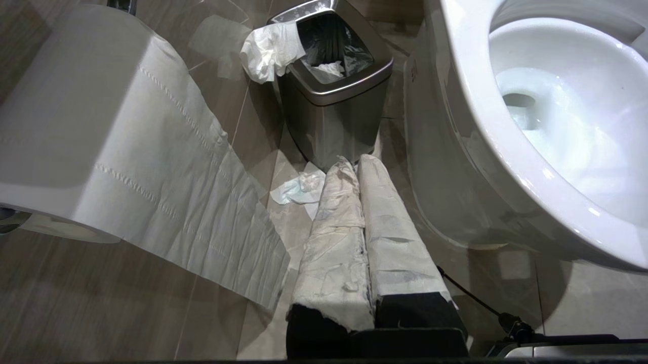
Q: Give me the depth of the point at column 279, row 334.
A: 0.636 metres.
Q: Tell me the distance from the camera to the point at column 226, row 173.
A: 0.245 metres.
Q: Looking at this photo, what's the depth of the point at column 270, row 90?
A: 0.676 metres.
Q: Give the depth of the point at column 118, row 155 relative to the camera.
A: 0.140 metres.
